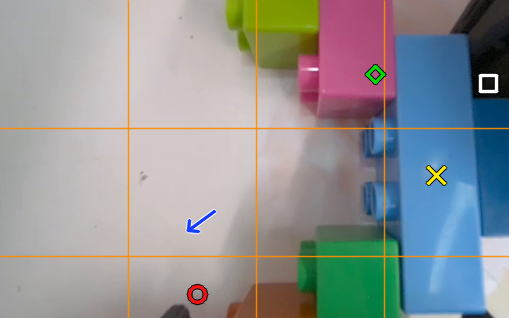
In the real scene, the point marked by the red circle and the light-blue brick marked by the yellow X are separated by 8.3 cm, point to point.
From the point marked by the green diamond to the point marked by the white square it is 3.6 cm.
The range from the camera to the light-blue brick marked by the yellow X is 8.4 cm.
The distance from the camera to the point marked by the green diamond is 9.1 cm.
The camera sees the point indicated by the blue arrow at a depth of 12.7 cm.
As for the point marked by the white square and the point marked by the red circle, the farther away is the point marked by the red circle.
